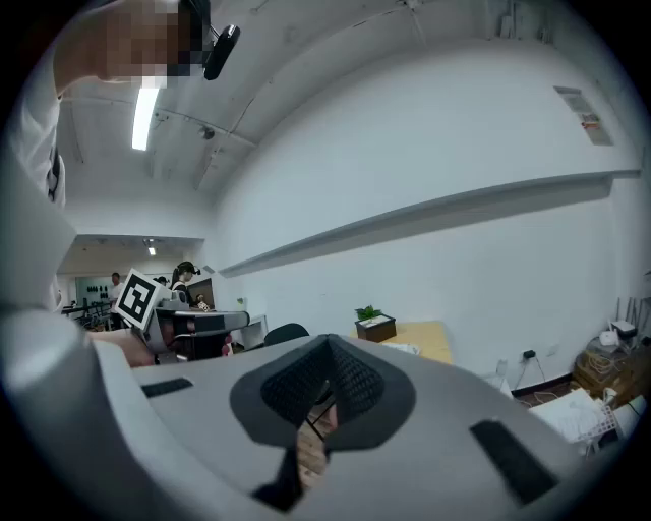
Input: Pixel (x=379, y=195) is how far from the camera (m)?
Output: about 0.93 m
Input: Pixel (x=264, y=170) is how far from the camera (m)?
Output: about 1.65 m
Input: Pixel (x=450, y=224) is how far from the camera (m)?
Output: about 0.82 m
Input: Pixel (x=428, y=332) is how far from the camera (m)?
Output: about 0.75 m
Input: Pixel (x=299, y=250) is how far from the camera (m)?
Output: about 1.52 m
